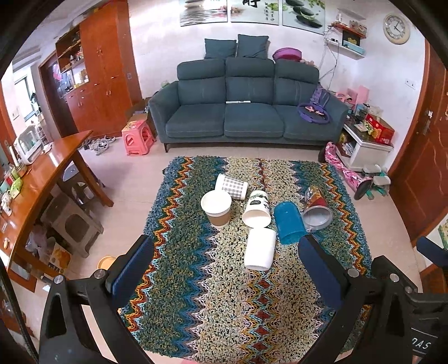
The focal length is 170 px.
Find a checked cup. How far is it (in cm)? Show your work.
Position in the image: (231, 186)
Edges: (215, 182), (246, 192)
Span in the image = √((246 − 215)² + (192 − 182)²) = 33 px
Physical span ≈ 8.9 cm
Distance from the camera = focal length × physical span / span in the image = 170 × 8.9 / 33 = 45.8 cm
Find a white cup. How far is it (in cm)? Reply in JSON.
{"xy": [259, 249], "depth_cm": 35.2}
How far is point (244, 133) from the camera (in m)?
1.54
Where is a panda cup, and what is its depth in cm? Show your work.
Position in the image: (257, 209)
Edges: (244, 209), (269, 208)
Span in the image = √((269 − 244)² + (209 − 208)²) = 25 px
Physical span ≈ 6.1 cm
Distance from the camera = focal length × physical span / span in the image = 170 × 6.1 / 25 = 41.5 cm
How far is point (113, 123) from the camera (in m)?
2.07
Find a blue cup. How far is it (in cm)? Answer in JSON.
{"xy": [289, 223], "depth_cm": 38.4}
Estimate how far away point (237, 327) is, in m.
0.27
